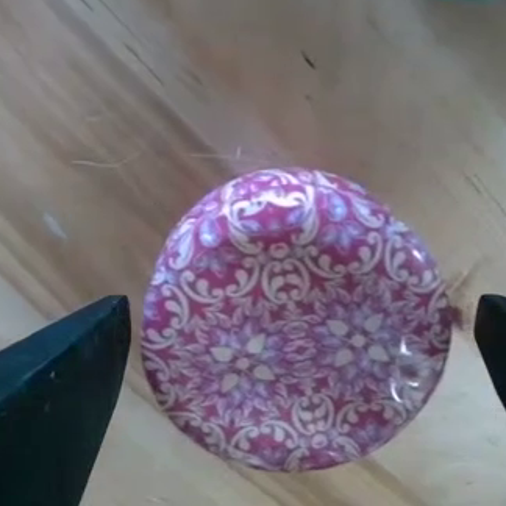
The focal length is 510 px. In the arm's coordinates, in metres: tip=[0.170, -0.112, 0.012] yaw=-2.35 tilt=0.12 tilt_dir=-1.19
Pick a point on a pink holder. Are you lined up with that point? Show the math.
Pink holder: at (294, 313)
Going straight down, the gripper lands at: (315, 311)
Gap right in the picture ≈ -0.006 m
Gap up in the picture ≈ 0.004 m
Picture right, in the arm's axes = (cos(yaw), sin(yaw)) = (cos(-2.35), sin(-2.35)) = (-0.703, -0.711)
Picture up, in the arm's axes = (-sin(yaw), cos(yaw)) = (0.711, -0.703)
Move = gap right × picture right + gap up × picture up = -0.006 × (-0.703, -0.711) + 0.004 × (0.711, -0.703) = (0.007, 0.001) m
Goal = tip + move = (0.170, -0.112) + (0.007, 0.001) = (0.177, -0.111) m
Distance to move = √(0.007² + 0.001²) = 0.007 m
Lined up (within 0.02 m)? 0.007 < 0.02, so yes
